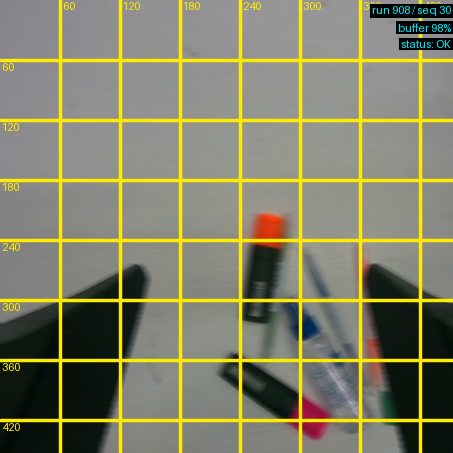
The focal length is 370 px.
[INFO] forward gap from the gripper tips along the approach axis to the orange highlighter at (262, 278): 11.4 cm
